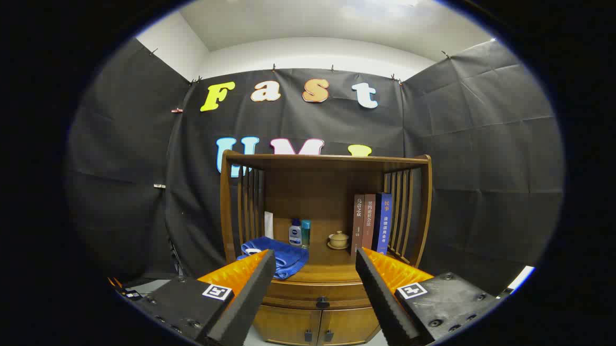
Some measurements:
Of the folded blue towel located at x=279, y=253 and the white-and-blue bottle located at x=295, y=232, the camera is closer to the folded blue towel.
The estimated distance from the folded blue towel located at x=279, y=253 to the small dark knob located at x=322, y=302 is 21 cm.
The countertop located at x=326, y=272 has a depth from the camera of 43 cm.
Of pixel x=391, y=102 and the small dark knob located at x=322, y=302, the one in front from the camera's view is the small dark knob located at x=322, y=302.
